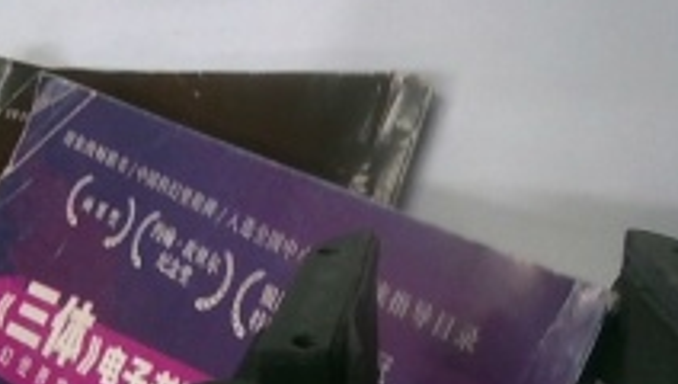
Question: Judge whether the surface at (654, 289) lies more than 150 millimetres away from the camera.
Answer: No

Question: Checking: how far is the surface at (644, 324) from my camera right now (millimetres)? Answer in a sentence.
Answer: Seen from the camera, the surface at (644, 324) lies at a depth of 79 millimetres.

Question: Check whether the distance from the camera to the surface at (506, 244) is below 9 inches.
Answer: Yes

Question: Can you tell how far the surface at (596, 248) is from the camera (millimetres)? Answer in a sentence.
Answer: The surface at (596, 248) sits 116 millimetres from the camera.

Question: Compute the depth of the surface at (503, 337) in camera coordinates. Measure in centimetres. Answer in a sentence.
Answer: Relative to the camera, the surface at (503, 337) sits at a depth of 9.4 centimetres.

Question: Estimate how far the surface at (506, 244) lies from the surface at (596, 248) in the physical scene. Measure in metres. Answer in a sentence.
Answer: Between the surface at (596, 248) and the surface at (506, 244), the distance is 0.018 metres.

